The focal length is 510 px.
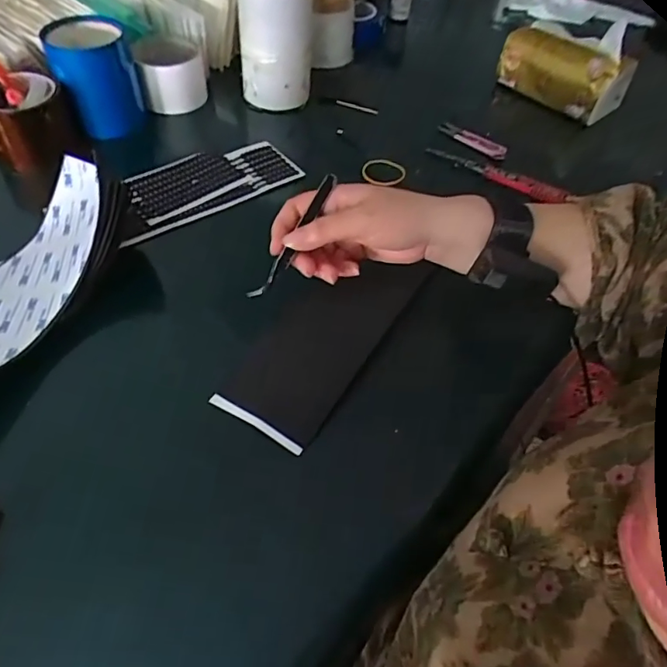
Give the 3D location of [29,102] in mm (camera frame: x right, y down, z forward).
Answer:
(-320, -243, 541)

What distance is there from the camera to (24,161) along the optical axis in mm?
563

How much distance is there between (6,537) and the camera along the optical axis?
0.342 metres

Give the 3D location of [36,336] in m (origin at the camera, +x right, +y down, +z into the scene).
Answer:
(-0.235, 0.003, 0.406)

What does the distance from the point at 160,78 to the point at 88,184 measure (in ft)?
0.669

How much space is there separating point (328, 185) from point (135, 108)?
348 mm

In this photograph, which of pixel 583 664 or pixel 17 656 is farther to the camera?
pixel 17 656

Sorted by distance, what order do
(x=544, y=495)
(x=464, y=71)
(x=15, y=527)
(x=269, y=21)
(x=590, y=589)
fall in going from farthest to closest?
(x=464, y=71)
(x=269, y=21)
(x=15, y=527)
(x=544, y=495)
(x=590, y=589)

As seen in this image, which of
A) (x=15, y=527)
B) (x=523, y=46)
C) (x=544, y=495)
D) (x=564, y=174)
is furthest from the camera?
(x=564, y=174)

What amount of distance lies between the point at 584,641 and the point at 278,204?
0.474m

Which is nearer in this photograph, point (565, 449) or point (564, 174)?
point (565, 449)

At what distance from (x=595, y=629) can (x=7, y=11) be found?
0.813 m

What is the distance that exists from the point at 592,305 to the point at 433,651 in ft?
0.960

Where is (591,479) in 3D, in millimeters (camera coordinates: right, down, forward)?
(140, 79, 278)

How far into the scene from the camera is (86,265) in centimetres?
43.6

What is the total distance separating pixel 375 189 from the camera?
399 millimetres

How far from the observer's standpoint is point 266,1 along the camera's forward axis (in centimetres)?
55.5

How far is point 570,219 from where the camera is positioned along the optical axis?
42.2 cm

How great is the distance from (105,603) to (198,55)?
0.600m

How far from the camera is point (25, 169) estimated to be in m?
0.568

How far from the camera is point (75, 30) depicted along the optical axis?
22.47 inches

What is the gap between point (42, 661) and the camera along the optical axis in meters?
0.316

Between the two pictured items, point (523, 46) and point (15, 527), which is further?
point (523, 46)
